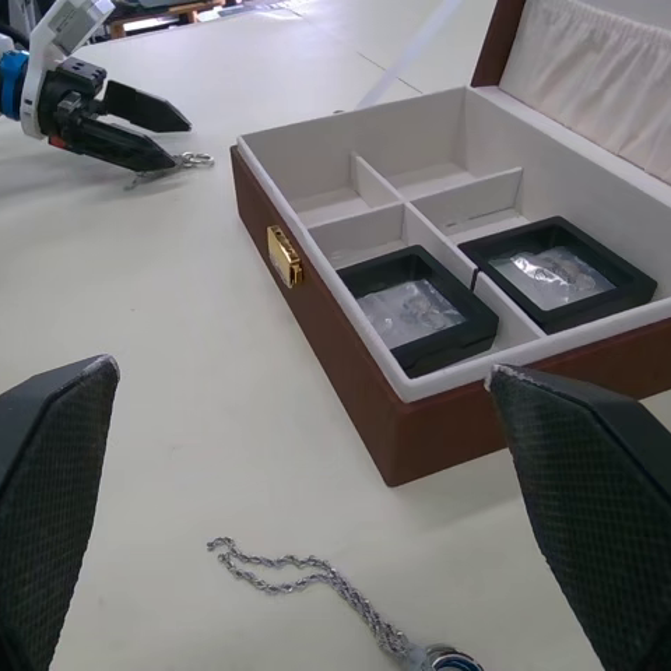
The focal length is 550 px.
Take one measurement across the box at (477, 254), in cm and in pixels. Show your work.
Real size ≈ 19.3 cm
Opposite edges: (311, 342), (641, 168)
Size in the image = sqrt((641 - 311)^2 + (342 - 168)^2) = 373 px
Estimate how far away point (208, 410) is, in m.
0.260
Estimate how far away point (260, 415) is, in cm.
25.4
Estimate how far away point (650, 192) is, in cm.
26.1
